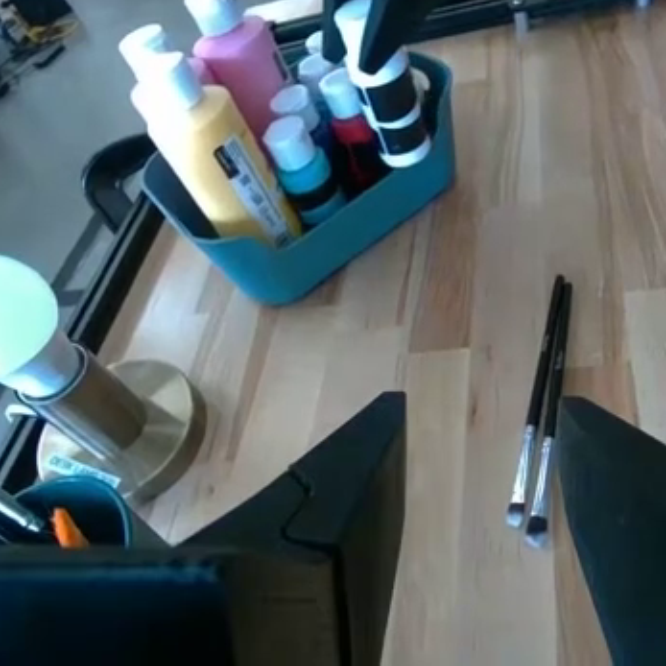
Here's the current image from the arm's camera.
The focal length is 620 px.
> How wide is the yellow bottle seen at (200, 135) where the fingers would close on it in inches?
About 1.9 inches.
> What's the range from the camera to the pink bottle seen at (235, 48) in inches?
About 14.8 inches.
> Actual length of the yellow bottle seen at (200, 135), please. Give it in inches.
About 4.4 inches.
> What's the as-the-crow-flies distance from the yellow bottle seen at (200, 135) to the blue bin seen at (273, 273) in inches?
About 3.7 inches.
> I'm trying to figure out if the yellow bottle seen at (200, 135) or the blue bin seen at (273, 273) is closer to the camera. Which?
The yellow bottle.
